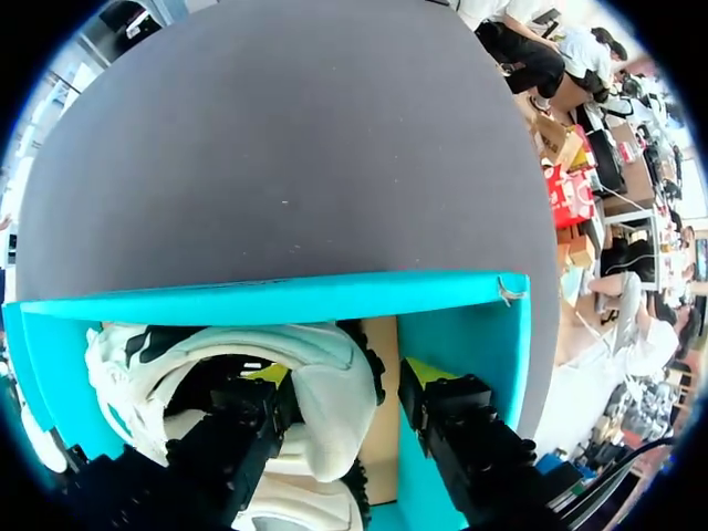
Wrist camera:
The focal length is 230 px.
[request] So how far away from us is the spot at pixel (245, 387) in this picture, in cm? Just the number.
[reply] 7.4
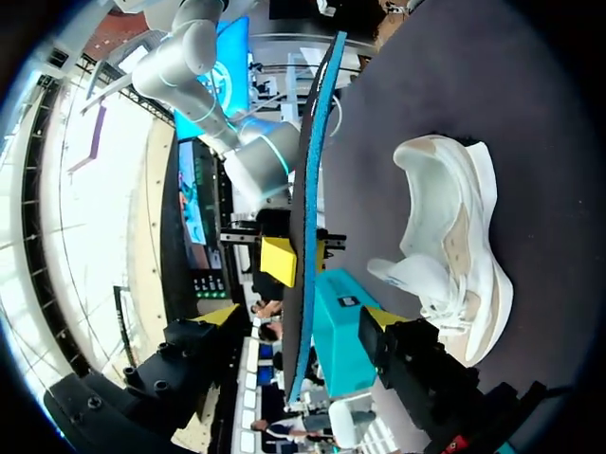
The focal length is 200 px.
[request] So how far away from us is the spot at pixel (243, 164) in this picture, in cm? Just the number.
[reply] 32.6
